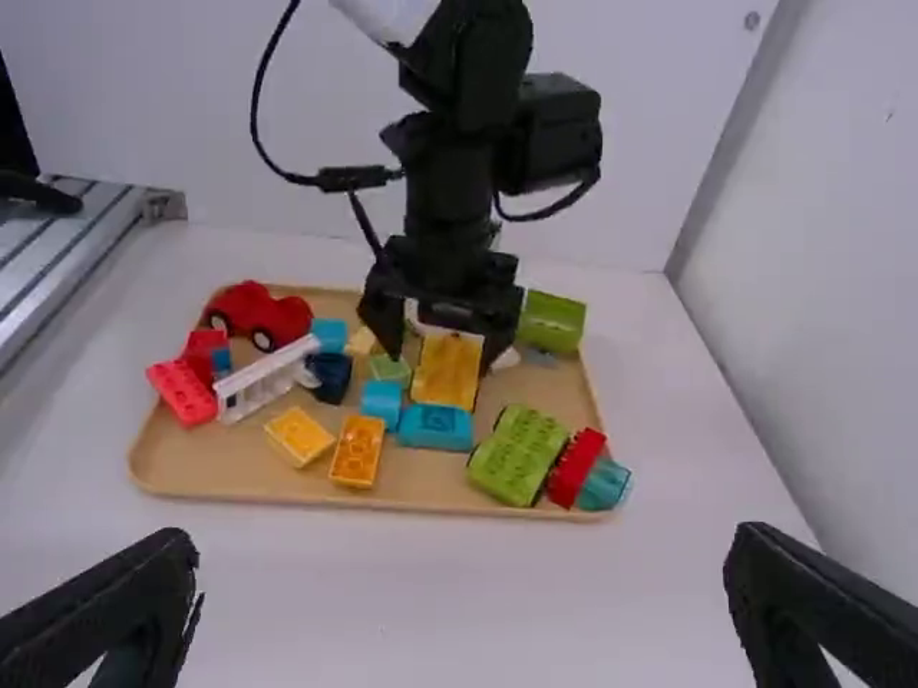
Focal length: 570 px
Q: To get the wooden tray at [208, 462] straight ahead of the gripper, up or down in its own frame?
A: It's down.
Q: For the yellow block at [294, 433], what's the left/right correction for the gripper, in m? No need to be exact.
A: 0.13 m to the left.
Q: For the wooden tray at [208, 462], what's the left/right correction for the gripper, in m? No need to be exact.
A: 0.19 m to the left.
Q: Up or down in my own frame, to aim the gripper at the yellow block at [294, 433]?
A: Shift down.
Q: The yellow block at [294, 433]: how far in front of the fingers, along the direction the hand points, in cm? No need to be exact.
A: I'd say 29 cm.
